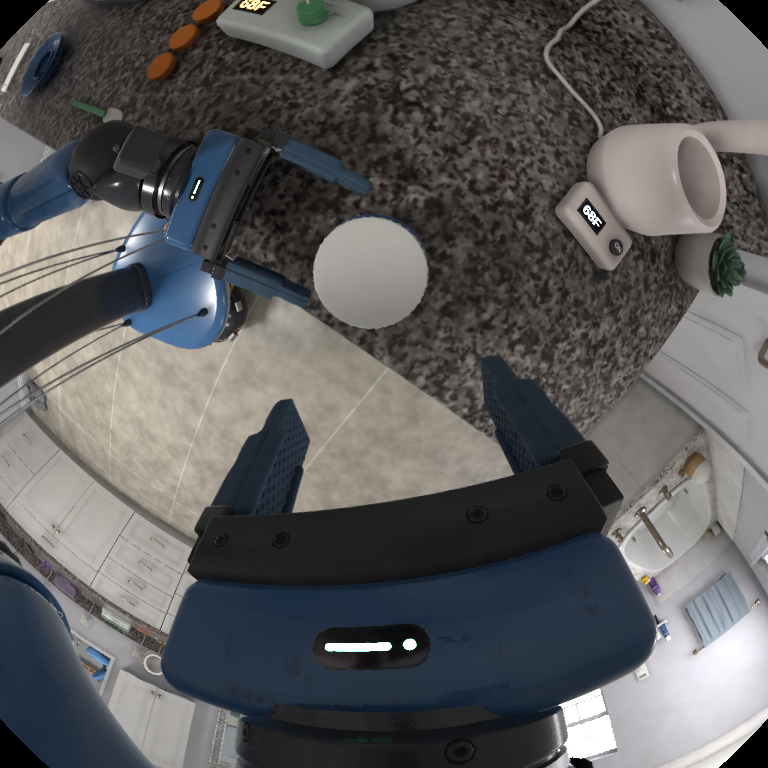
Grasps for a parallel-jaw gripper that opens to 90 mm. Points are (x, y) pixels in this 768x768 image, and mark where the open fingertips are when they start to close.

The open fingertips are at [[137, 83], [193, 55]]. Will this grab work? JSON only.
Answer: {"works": true}

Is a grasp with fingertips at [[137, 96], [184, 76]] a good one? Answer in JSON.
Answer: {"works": false, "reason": "misses"}

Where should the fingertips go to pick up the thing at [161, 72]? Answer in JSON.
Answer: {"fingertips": [[138, 80], [192, 56]]}

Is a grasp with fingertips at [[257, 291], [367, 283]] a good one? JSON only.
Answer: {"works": false, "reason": "finger_hits_object"}

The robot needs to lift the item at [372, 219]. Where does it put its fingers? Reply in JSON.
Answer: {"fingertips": [[311, 250], [432, 290]]}

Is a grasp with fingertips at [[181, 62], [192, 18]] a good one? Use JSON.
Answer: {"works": false, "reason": "blocked"}

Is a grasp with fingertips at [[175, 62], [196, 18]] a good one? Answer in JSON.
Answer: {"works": false, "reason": "blocked"}

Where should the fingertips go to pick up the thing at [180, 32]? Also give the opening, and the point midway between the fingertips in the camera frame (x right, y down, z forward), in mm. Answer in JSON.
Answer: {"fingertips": [[170, 32], [202, 47]], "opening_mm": 81, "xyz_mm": [-228, -398, 130]}

